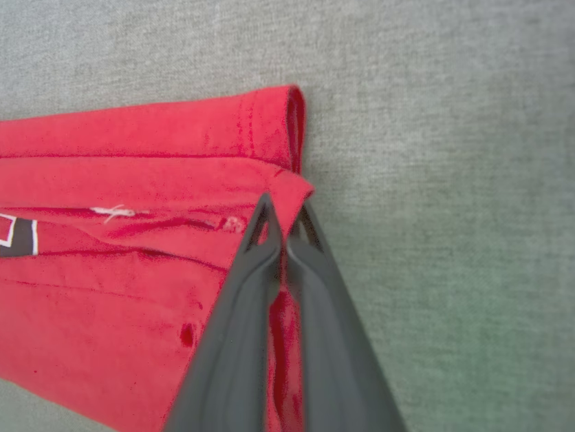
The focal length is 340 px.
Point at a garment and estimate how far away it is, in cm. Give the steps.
Position in the image: (70, 214)
Endpoints: (67, 406), (77, 113)
Size in the image = √((77 − 67)² + (406 − 113)²) = 293 px
Real size ≈ 13.8 cm
Depth = focal length × real size ÷ size in the image = 340 × 13.8 ÷ 293 = 16.0 cm
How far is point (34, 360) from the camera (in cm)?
16.0
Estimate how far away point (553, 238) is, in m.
0.091
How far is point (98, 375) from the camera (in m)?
0.145
